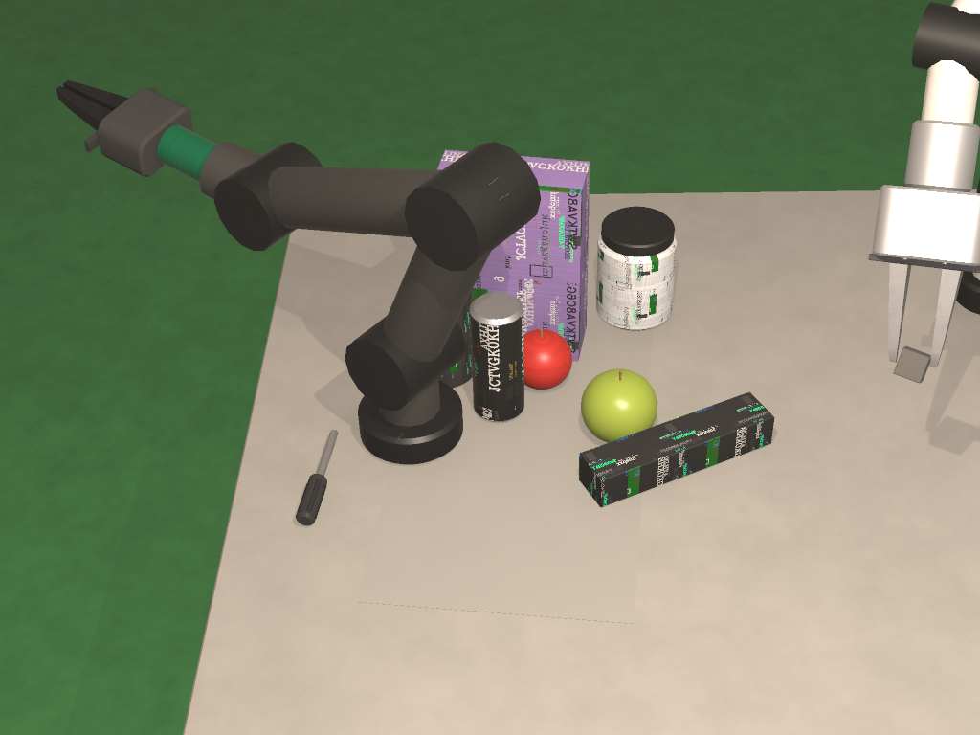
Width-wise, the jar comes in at 8 cm.
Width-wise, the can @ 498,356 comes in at 5 cm.
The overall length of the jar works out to 13 cm.
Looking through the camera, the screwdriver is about 141 cm away.
